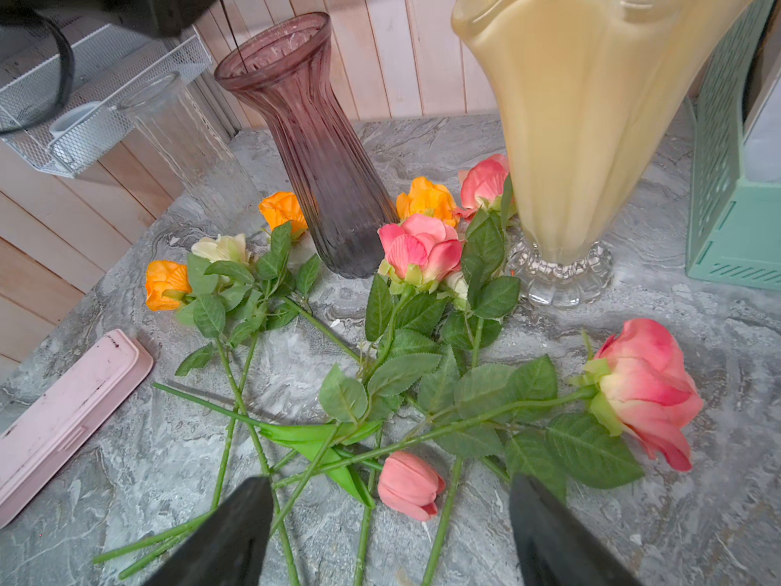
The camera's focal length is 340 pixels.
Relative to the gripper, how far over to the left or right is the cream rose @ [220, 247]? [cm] To be in line with the cream rose @ [220, 247], the fingertips should slide 23.0 cm left.
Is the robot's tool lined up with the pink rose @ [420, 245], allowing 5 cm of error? yes
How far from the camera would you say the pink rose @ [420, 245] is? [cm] The pink rose @ [420, 245] appears at a camera distance of 28.4 cm.
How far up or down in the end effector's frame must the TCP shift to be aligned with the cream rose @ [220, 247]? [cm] For the arm to point straight at the cream rose @ [220, 247], its up/down shift in the gripper frame is 5.5 cm down.
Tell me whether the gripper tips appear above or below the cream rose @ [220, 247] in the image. In the image, the gripper tips are below the cream rose @ [220, 247].
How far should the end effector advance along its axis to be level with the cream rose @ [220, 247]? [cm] Along the tool axis, the cream rose @ [220, 247] sits beyond the tool tip by 36.4 cm.
